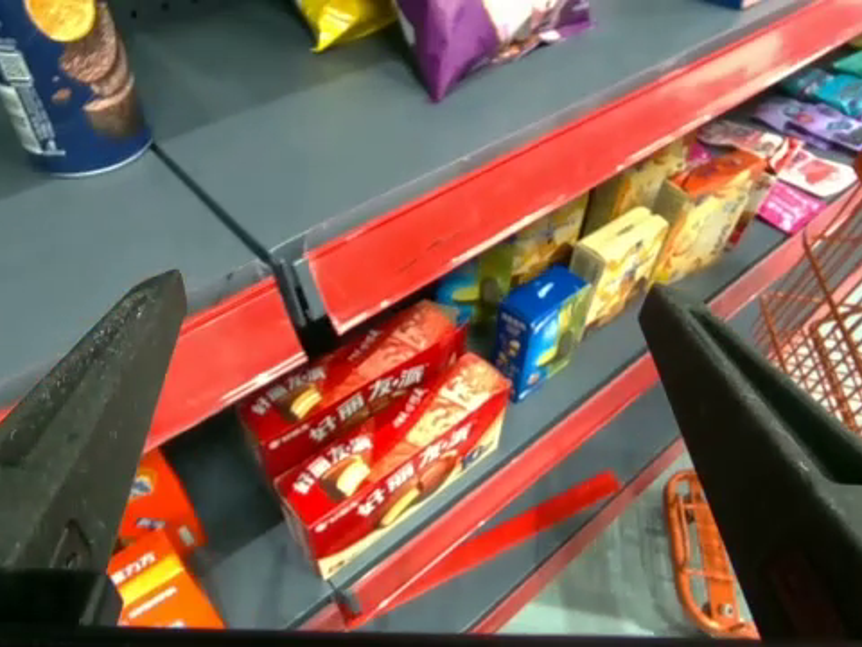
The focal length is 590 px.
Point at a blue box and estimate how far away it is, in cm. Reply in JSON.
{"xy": [543, 306], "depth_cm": 61.5}
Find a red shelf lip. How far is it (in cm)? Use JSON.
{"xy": [379, 261], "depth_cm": 27.8}
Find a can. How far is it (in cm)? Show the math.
Pixel: (49, 38)
Edges: (3, 98), (122, 49)
Size in the image = √((122 - 3)² + (98 - 49)²) = 129 px
Real size ≈ 5.9 cm
Depth = focal length × real size / size in the image = 590 × 5.9 / 129 = 27.0 cm
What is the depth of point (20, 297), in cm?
24.5
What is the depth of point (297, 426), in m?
0.56
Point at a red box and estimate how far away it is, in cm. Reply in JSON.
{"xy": [395, 459], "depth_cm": 52.5}
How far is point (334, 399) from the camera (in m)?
0.57
